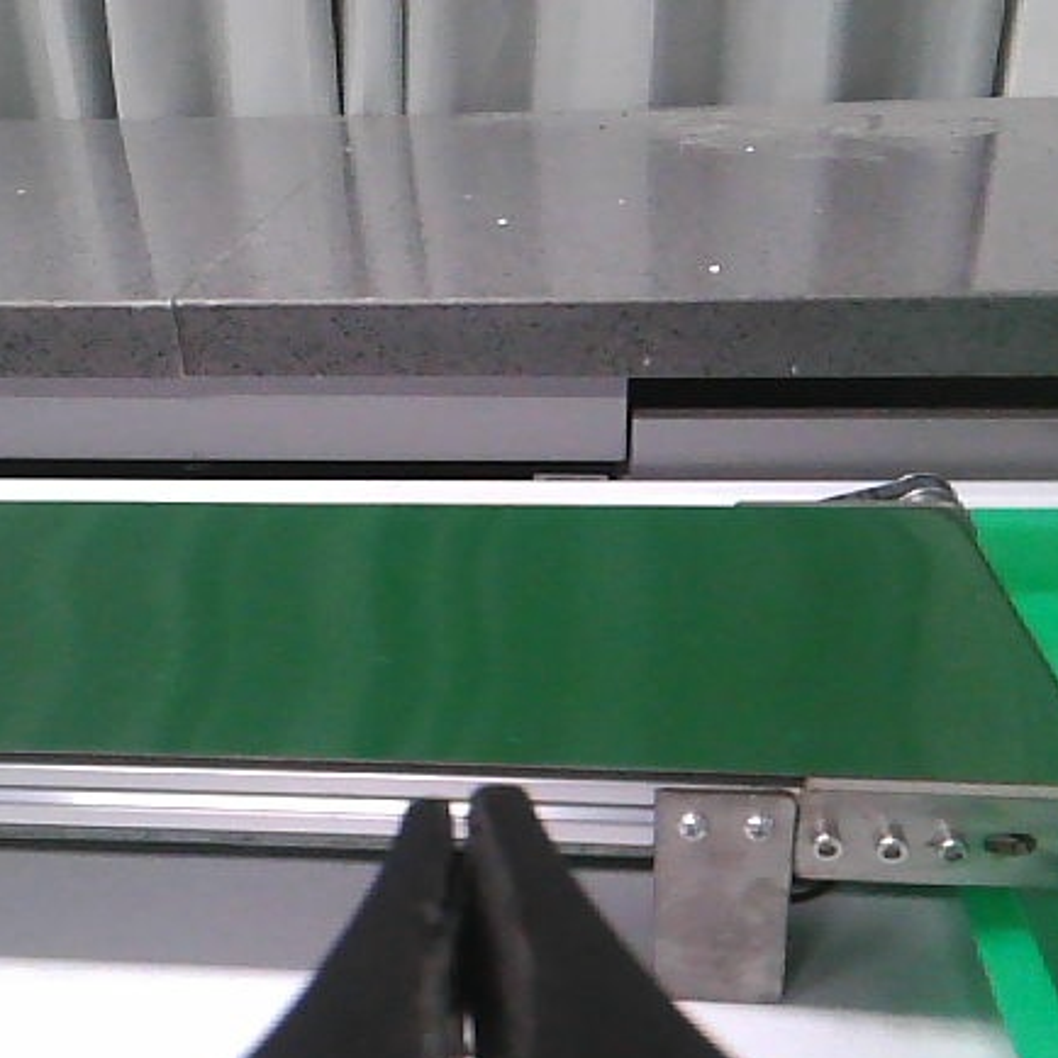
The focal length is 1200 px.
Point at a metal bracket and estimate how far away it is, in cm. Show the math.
Location: (720, 839)
Edges: (656, 895), (788, 895)
Span in the image = 788 − 656 = 132 px
Physical span ≈ 3.3 cm
Distance from the camera = focal length × physical span / span in the image = 1200 × 3.3 / 132 = 30.0 cm
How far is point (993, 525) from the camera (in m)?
0.491
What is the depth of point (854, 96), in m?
1.144
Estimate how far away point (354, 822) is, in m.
0.310
